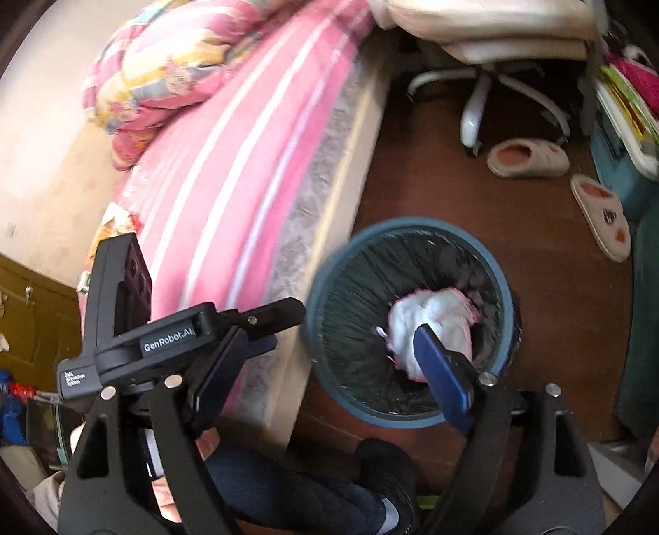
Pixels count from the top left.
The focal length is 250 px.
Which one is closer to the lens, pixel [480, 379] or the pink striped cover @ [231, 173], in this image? It looks like pixel [480, 379] is nearer.
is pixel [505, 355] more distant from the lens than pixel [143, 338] Yes.
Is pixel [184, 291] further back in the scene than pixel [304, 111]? No.
